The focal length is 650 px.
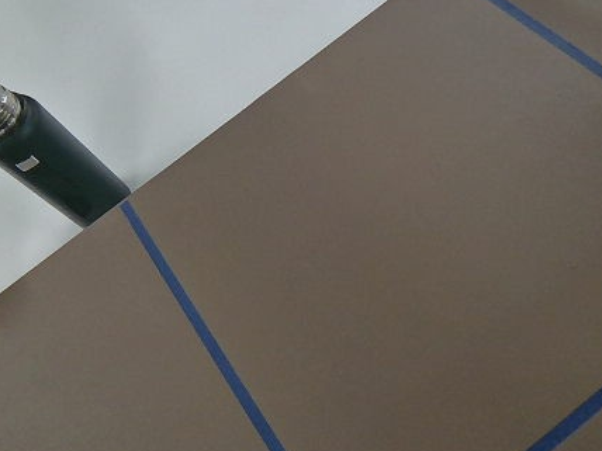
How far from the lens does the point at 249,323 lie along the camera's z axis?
544 millimetres

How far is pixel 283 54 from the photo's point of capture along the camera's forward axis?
2.657 ft

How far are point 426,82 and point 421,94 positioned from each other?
14mm

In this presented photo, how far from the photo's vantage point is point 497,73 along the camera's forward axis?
0.58 meters

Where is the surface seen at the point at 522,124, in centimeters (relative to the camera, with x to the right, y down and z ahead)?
(18.8, -8.6, 55.1)

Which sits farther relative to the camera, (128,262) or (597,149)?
(128,262)

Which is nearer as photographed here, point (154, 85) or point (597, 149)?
point (597, 149)

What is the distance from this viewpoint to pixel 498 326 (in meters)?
0.48

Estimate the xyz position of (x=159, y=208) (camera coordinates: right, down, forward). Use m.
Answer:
(-0.134, -0.016, 0.622)

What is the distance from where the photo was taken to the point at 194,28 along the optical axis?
2.870 ft

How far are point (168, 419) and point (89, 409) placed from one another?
7.4 centimetres

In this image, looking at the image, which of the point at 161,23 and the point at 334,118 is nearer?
the point at 334,118

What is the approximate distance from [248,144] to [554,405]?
13.77 inches

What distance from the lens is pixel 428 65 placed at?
0.60 m

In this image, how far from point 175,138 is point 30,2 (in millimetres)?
403

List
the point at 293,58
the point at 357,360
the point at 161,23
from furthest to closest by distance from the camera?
the point at 161,23 → the point at 293,58 → the point at 357,360

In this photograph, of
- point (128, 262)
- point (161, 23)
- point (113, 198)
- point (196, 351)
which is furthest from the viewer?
point (161, 23)

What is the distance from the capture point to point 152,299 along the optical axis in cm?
58.0

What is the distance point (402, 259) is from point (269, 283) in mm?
114

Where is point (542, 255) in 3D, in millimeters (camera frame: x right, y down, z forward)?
(184, 23, 499)

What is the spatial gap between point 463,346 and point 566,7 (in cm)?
32.9

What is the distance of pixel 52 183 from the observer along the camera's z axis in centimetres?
64.8

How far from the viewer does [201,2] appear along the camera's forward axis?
89.3 centimetres
